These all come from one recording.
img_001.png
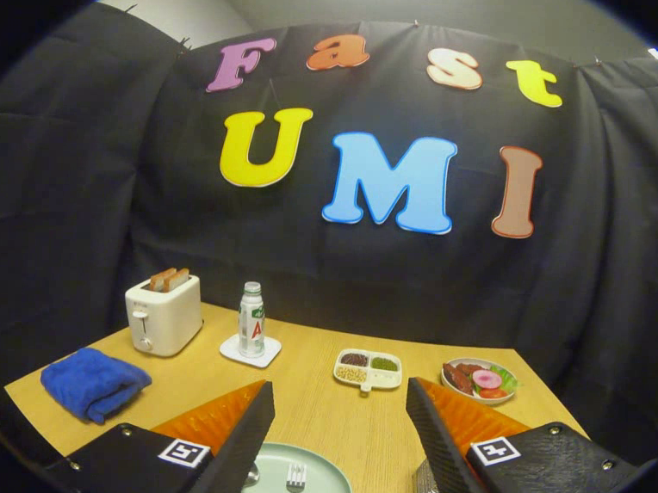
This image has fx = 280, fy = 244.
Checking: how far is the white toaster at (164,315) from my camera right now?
526 millimetres
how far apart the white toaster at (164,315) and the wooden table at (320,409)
398 millimetres
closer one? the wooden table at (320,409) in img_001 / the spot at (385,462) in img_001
the spot at (385,462) in img_001
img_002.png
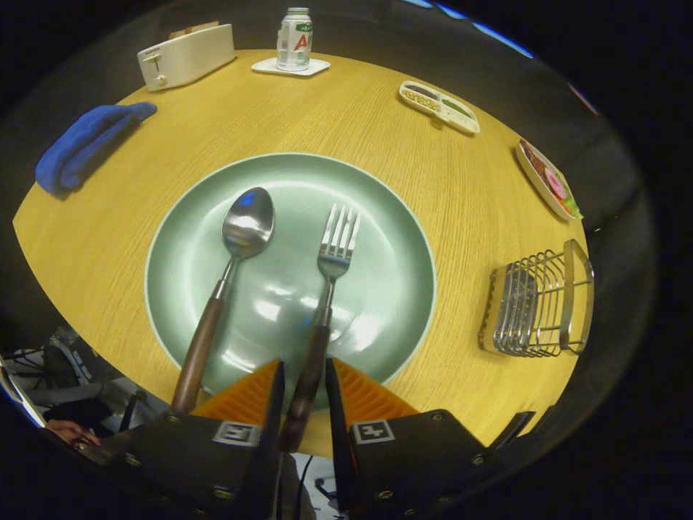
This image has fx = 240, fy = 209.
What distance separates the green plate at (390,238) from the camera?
187 millimetres
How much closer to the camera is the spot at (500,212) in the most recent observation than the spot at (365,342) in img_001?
469 millimetres
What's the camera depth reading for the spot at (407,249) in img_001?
713 millimetres
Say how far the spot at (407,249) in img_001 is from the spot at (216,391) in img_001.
591 millimetres
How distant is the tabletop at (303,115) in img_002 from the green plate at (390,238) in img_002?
207 millimetres
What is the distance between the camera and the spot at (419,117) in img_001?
678 millimetres
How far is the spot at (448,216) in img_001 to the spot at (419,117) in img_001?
328 millimetres
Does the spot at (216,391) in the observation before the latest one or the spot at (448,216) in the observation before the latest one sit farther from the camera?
the spot at (448,216) in the observation before the latest one
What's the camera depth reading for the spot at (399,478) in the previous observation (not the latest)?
259 millimetres
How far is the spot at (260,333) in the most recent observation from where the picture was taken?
146 millimetres
